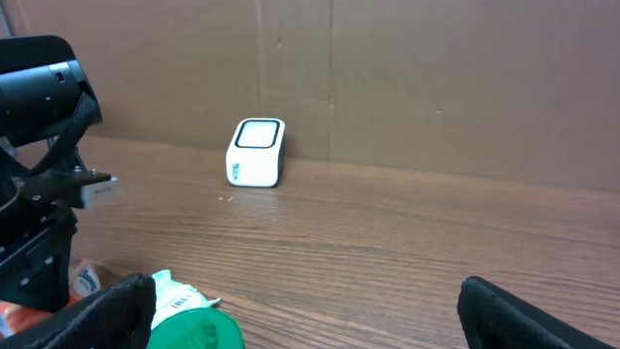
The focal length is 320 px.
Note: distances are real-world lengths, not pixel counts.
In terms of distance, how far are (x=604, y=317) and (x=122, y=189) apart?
26.17 inches

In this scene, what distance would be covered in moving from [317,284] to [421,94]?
0.380 metres

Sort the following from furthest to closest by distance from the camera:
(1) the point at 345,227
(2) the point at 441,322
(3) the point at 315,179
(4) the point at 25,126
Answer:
1. (3) the point at 315,179
2. (1) the point at 345,227
3. (2) the point at 441,322
4. (4) the point at 25,126

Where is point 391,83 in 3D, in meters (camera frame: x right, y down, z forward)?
(0.144, -0.160, 0.563)

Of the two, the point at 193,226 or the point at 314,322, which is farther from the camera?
the point at 193,226

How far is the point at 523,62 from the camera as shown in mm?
492

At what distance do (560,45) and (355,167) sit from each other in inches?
14.49

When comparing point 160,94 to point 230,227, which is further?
point 160,94

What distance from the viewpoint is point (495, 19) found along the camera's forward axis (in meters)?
0.480

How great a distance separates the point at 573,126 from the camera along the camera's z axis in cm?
50.8

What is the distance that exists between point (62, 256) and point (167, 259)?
0.455 feet

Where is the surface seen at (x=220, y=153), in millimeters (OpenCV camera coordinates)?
(-198, -47, 704)

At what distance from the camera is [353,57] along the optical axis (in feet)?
1.850

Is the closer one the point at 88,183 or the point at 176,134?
the point at 88,183

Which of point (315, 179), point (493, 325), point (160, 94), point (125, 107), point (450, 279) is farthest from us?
point (125, 107)

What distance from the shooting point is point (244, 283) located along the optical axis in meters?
0.350

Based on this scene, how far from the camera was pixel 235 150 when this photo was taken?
0.542 metres

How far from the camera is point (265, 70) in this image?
624 mm

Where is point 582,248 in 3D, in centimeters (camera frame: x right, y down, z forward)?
(34.0, 9.3, 39.8)

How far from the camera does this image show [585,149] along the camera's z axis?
516mm

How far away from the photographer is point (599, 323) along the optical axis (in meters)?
0.300

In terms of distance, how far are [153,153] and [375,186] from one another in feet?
1.615

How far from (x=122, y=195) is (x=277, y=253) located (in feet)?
1.030
